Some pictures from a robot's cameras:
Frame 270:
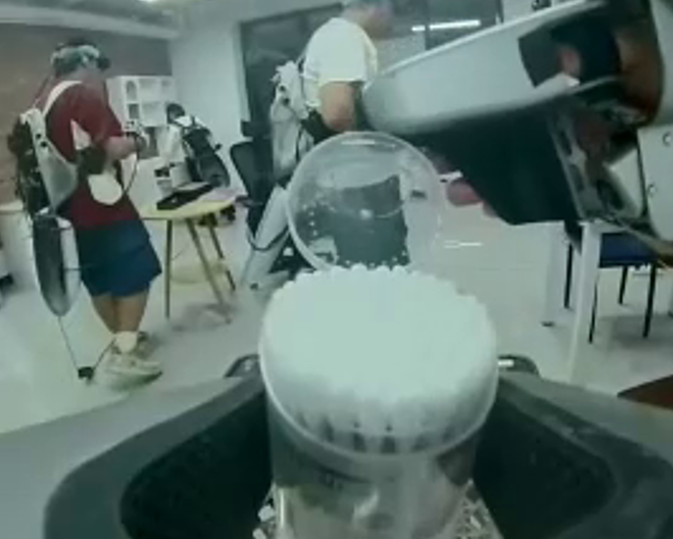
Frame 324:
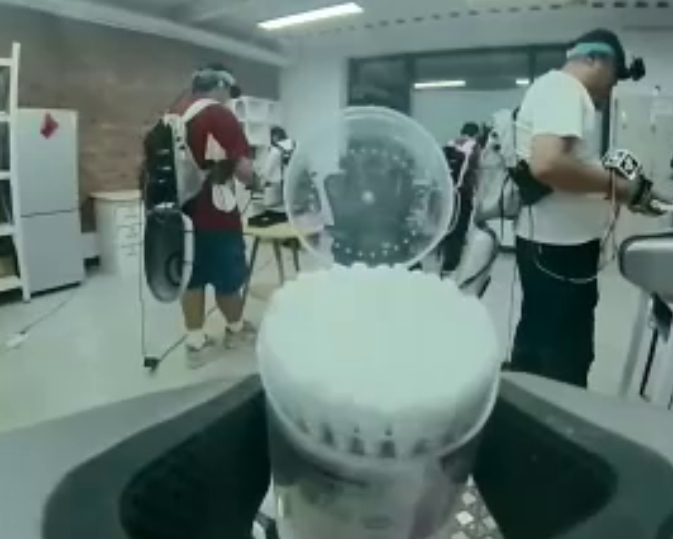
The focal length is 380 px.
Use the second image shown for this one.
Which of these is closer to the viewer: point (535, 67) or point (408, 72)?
Point (535, 67)

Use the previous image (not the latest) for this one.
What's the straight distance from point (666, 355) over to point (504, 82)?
2.07 metres

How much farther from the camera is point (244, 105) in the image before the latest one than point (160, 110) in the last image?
0.87 metres

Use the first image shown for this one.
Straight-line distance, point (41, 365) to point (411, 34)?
4.99 metres

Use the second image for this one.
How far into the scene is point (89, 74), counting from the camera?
3.24 metres

